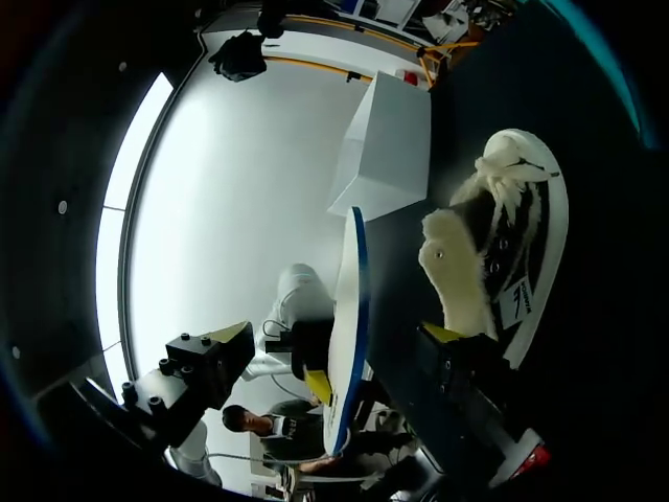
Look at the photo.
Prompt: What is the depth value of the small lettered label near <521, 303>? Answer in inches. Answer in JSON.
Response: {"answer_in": 5}

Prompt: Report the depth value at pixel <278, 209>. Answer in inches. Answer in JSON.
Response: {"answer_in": 60}

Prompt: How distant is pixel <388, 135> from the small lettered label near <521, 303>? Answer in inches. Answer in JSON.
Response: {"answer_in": 14}

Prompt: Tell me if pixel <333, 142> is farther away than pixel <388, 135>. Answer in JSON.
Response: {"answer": true}

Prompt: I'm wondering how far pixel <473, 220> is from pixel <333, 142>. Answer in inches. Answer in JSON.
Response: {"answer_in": 64}

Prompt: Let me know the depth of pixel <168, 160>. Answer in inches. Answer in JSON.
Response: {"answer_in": 54}

